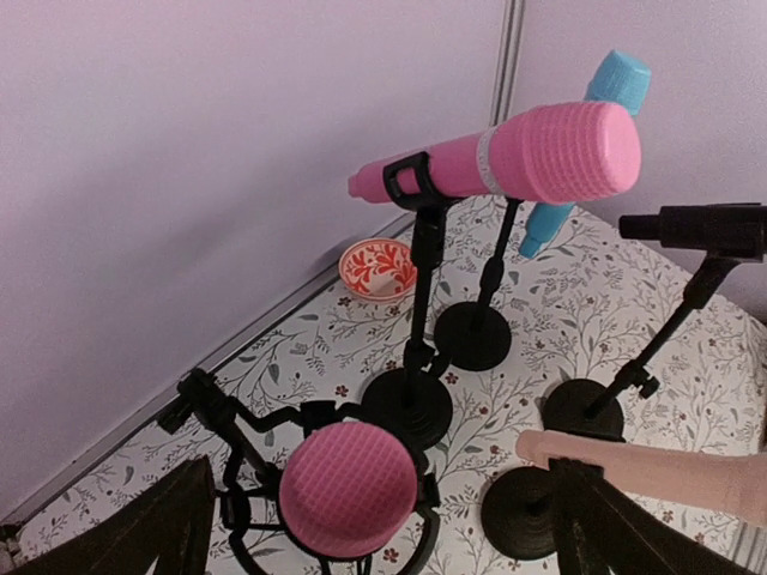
(1) To put the pale pink microphone at (555, 155) dead centre, is aiming the camera a bit more to the right the correct fix?
Solution: Yes
(2) Turn the picture a quarter turn clockwise: would the black microphone at (731, 230) be below or above the pale pink microphone at (555, 155)?
Solution: Below
